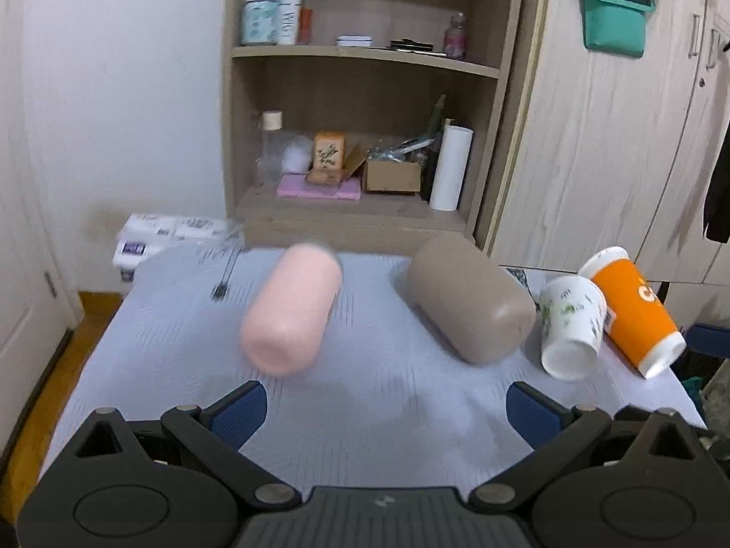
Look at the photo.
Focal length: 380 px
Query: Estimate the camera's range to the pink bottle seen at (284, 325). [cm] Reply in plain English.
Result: From the lens, the pink bottle seen at (284, 325) is about 24.3 centimetres away.
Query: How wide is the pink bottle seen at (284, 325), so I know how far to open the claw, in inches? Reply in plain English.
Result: The pink bottle seen at (284, 325) is roughly 2.2 inches across.
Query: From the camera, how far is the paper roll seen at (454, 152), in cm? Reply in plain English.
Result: The range from the camera to the paper roll seen at (454, 152) is 68.2 centimetres.
